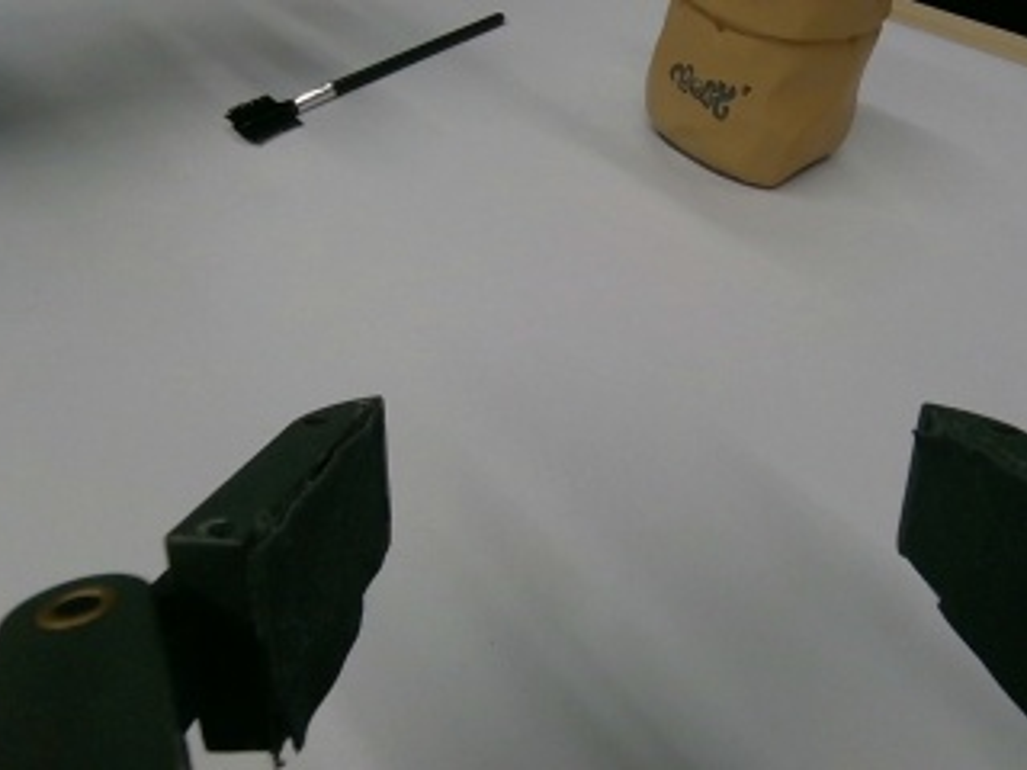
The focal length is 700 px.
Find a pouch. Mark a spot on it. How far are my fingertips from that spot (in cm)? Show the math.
Where the fingertips would meet: pixel (631, 425), depth ≈ 11.2 cm
Pouch: pixel (765, 88), depth ≈ 25.0 cm
Ahead = object depth − fingertip depth = 25.0 − 11.2 = 13.8 cm
Right of the fingertips ≈ 5.9 cm
Down from the fingertips ≈ -11.3 cm
Straight-line distance = √(ahead² + right² + down²) = √(13.8² + 5.9² + (-11.3)²) = 18.8 cm
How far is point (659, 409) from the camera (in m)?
0.204
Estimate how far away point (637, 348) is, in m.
0.220
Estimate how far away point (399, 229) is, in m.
0.260
